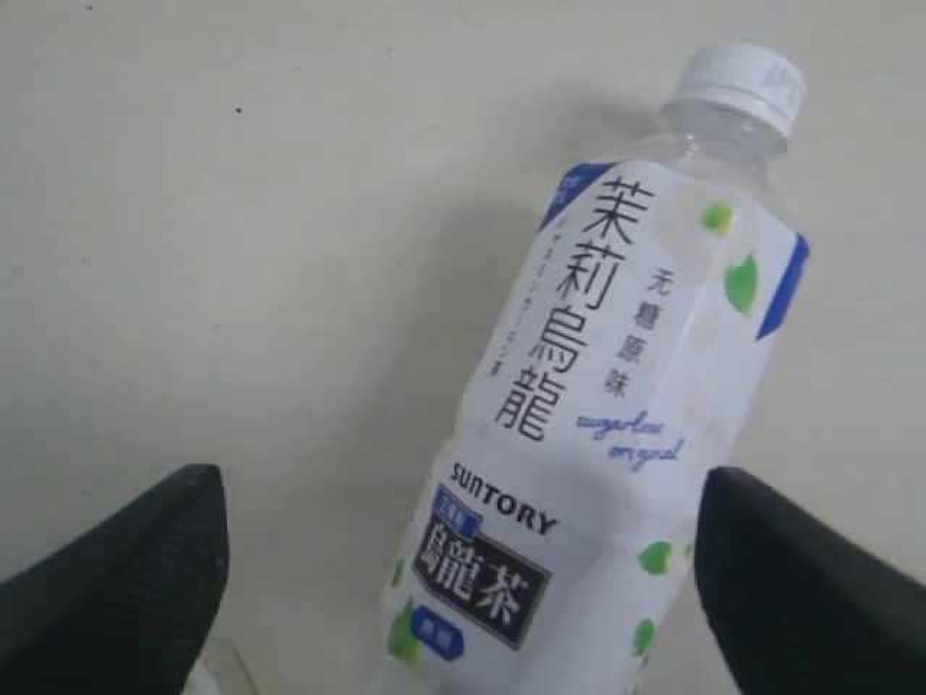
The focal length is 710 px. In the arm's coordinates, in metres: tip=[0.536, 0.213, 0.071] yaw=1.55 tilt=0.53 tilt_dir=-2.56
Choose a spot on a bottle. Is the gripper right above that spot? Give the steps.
Bottle: pixel (544, 561)
Spot straight below the gripper: (501, 483)
Error right in the picture ≈ 0.009 m
Error up in the picture ≈ -0.015 m
Picture right, in the arm's axes = (cos(yaw), sin(yaw)) = (cos(1.55), sin(1.55)) = (0.021, 1.000)
Picture up, in the arm's axes = (-sin(yaw), cos(yaw)) = (-1.000, 0.021)
Move = error right × picture right + error up × picture up = 0.009 × (0.021, 1.000) + (-0.015) × (-1.000, 0.021) = (0.015, 0.009) m
New position = tip + move = (0.536, 0.213) + (0.015, 0.009) = (0.551, 0.222) m
Length of the move = √(0.015² + 0.009²) = 0.017 m
Lined up (within 0.02 m)? 0.017 < 0.02, so yes
